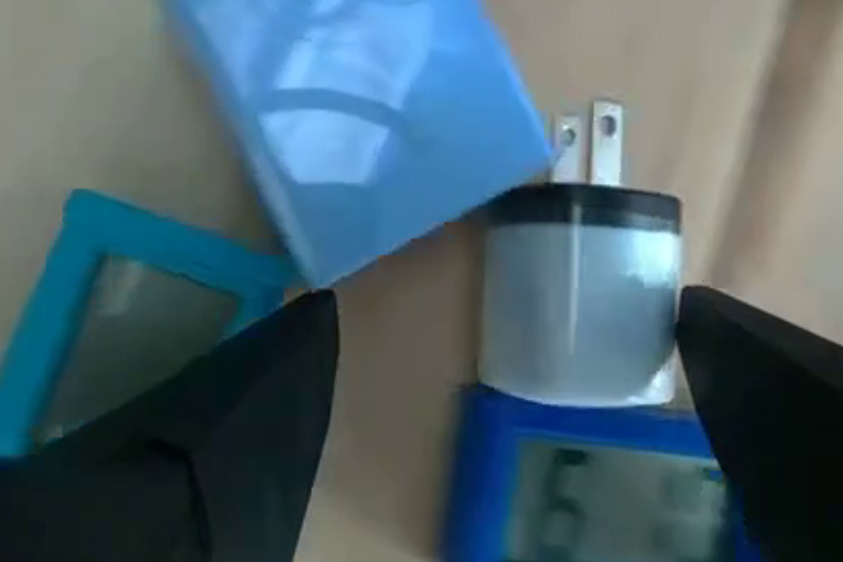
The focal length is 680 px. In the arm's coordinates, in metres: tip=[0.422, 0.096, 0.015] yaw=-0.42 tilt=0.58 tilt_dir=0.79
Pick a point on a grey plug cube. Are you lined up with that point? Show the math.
Grey plug cube: pixel (580, 291)
Going straight down, the gripper lands at: (521, 310)
Error right in the picture ≈ 0.008 m
Error up in the picture ≈ 0.004 m
Picture right, in the arm's axes = (cos(yaw), sin(yaw)) = (cos(-0.42), sin(-0.42)) = (0.913, -0.408)
Picture up, in the arm's axes = (-sin(yaw), cos(yaw)) = (0.408, 0.913)
Move = error right · picture right + error up · picture up = 0.008 · (0.913, -0.408) + 0.004 · (0.408, 0.913) = (0.009, 0.000) m
Goal = tip + move = (0.422, 0.096) + (0.009, 0.000) = (0.431, 0.096) m
Length of the move = √(0.009² + 0.000²) = 0.009 m
Lined up (within 0.02 m)? 0.009 < 0.02, so yes
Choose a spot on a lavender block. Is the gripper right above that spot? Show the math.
Lavender block: pixel (351, 52)
Going straight down, the gripper lands at: (521, 310)
Error right in the picture ≈ -0.028 m
Error up in the picture ≈ 0.039 m
Picture right, in the arm's axes = (cos(yaw), sin(yaw)) = (cos(-0.42), sin(-0.42)) = (0.913, -0.408)
Picture up, in the arm's axes = (-sin(yaw), cos(yaw)) = (0.408, 0.913)
Move = error right · picture right + error up · picture up = -0.028 · (0.913, -0.408) + 0.039 · (0.408, 0.913) = (-0.010, 0.047) m
Goal = tip + move = (0.422, 0.096) + (-0.010, 0.047) = (0.412, 0.143) m
Length of the move = √((-0.010)² + 0.047²) = 0.048 m
Lined up (within 0.02 m)? 0.048 ≥ 0.02, so no
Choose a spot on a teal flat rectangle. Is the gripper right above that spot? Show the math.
Teal flat rectangle: pixel (92, 341)
Going straight down, the gripper lands at: (521, 310)
Error right in the picture ≈ -0.066 m
Error up in the picture ≈ -0.004 m
Picture right, in the arm's axes = (cos(yaw), sin(yaw)) = (cos(-0.42), sin(-0.42)) = (0.913, -0.408)
Picture up, in the arm's axes = (-sin(yaw), cos(yaw)) = (0.408, 0.913)
Move = error right · picture right + error up · picture up = -0.066 · (0.913, -0.408) + (-0.004) · (0.408, 0.913) = (-0.062, 0.023) m
Goal = tip + move = (0.422, 0.096) + (-0.062, 0.023) = (0.360, 0.119) m
Length of the move = √((-0.062)² + 0.023²) = 0.066 m
Lined up (within 0.02 m)? 0.066 ≥ 0.02, so no
